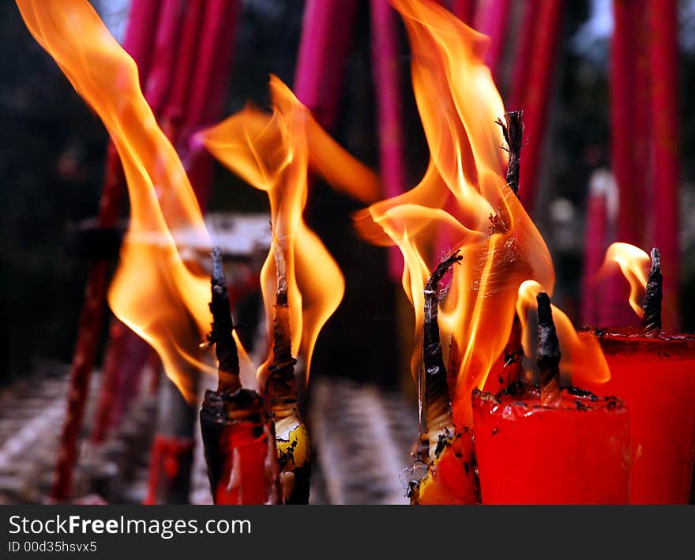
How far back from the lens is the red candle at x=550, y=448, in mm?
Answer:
352 mm from the camera.
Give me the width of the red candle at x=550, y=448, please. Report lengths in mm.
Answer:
Something like 50 mm.
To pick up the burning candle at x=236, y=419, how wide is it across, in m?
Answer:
Probably around 0.023 m.
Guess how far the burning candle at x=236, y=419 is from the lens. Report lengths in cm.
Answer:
Approximately 36.6 cm.
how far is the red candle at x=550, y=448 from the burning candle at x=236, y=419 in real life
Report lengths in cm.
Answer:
roughly 10.4 cm
